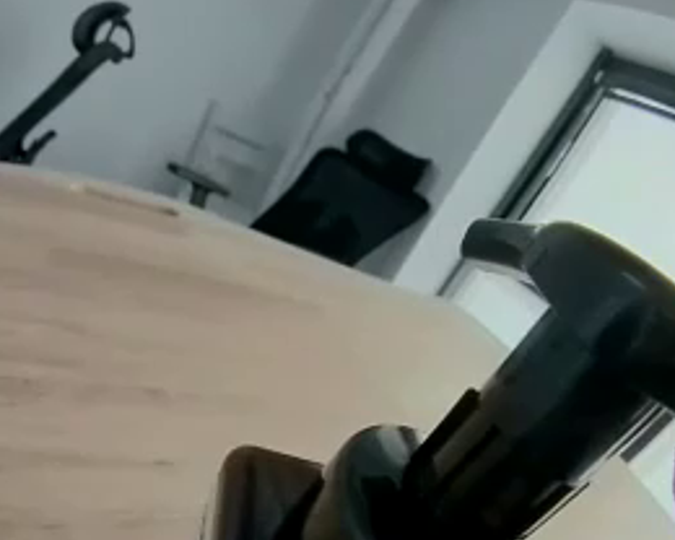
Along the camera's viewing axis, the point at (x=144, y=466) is 0.13 m out.
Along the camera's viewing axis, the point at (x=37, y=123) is 0.97 m out.
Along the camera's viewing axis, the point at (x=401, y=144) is 1.67 m out.
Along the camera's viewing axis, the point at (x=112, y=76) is 1.63 m out.
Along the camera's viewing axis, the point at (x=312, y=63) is 2.00 m out.
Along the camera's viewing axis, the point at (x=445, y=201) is 1.41 m out.
